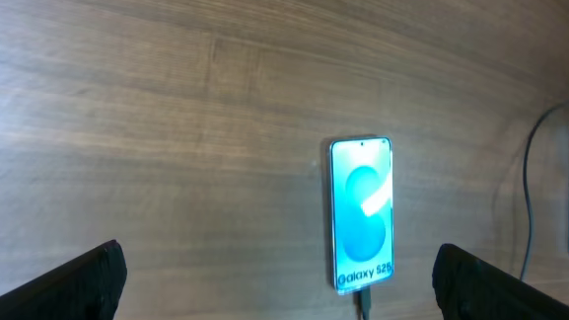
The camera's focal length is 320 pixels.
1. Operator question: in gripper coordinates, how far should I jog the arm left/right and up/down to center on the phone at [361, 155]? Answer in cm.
right by 7.4 cm / down by 7.0 cm
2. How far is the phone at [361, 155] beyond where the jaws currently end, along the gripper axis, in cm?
20.0 cm
